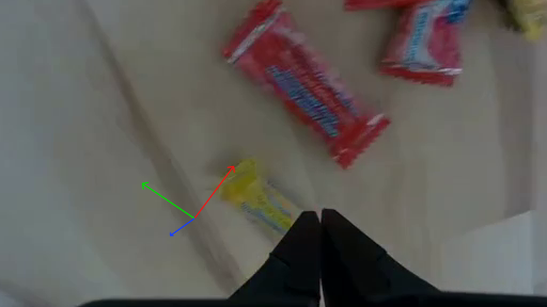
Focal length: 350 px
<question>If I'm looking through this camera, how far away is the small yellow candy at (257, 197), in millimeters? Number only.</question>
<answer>139</answer>
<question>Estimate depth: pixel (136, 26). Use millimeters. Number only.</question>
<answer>110</answer>
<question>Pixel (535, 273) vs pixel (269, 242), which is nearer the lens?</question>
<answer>pixel (269, 242)</answer>
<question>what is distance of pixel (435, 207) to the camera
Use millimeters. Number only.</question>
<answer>150</answer>
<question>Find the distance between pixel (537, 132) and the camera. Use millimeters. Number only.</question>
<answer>140</answer>
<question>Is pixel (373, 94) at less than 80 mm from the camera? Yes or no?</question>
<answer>No</answer>
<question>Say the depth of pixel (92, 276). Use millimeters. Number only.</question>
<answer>146</answer>
